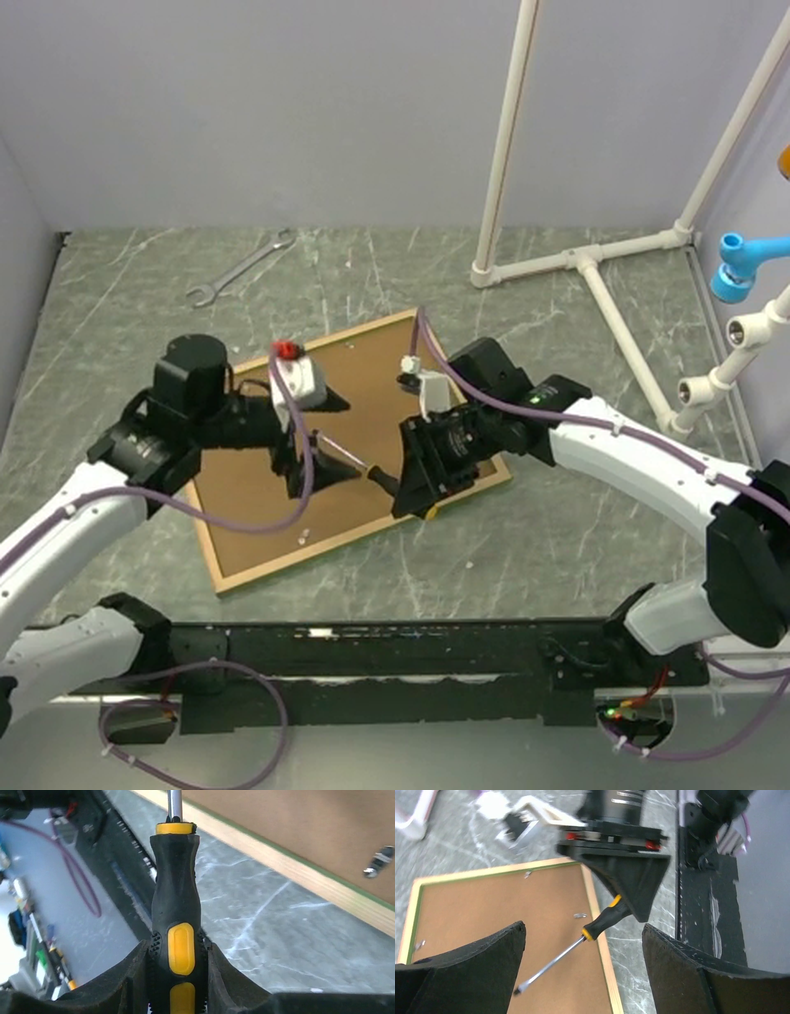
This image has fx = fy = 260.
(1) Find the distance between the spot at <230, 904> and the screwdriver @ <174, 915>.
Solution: 16 centimetres
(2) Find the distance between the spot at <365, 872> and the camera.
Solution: 18 centimetres
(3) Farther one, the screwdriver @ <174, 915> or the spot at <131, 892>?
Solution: the spot at <131, 892>
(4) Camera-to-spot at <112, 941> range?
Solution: 46 centimetres
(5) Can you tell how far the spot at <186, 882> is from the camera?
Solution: 11 centimetres
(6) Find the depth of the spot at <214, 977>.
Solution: 9 centimetres
